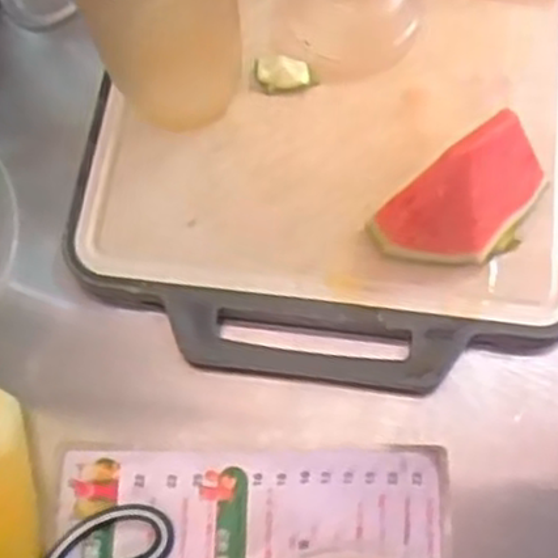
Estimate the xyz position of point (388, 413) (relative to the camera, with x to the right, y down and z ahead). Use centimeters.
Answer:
(6.2, 7.6, 51.6)

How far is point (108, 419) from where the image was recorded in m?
0.53

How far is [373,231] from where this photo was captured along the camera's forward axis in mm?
522

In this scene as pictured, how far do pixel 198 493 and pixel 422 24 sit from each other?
319 mm

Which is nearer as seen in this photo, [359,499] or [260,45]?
[359,499]

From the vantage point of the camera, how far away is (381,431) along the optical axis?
0.51 metres

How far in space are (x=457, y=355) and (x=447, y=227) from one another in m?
0.08

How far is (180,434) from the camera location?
52.1 centimetres

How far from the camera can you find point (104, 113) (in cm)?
56.0

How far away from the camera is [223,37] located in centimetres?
49.6

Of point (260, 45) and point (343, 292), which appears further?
point (260, 45)

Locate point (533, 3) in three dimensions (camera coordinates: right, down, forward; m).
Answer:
(0.164, -0.177, 0.570)

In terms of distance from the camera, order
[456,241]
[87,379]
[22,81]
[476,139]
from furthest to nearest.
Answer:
[22,81]
[87,379]
[456,241]
[476,139]

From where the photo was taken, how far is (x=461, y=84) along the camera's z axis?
1.842 ft

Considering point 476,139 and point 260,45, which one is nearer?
point 476,139

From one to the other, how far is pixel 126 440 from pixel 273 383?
89 mm

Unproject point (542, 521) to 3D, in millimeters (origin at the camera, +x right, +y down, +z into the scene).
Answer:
(142, 130, 493)

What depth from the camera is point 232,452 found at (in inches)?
20.28

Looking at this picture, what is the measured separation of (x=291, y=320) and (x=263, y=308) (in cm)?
1.7

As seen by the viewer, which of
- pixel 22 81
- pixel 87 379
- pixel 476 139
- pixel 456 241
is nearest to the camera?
pixel 476 139

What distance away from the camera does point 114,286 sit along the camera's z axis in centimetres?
52.9

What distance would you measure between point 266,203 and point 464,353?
14.5cm

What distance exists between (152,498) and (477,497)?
178 mm
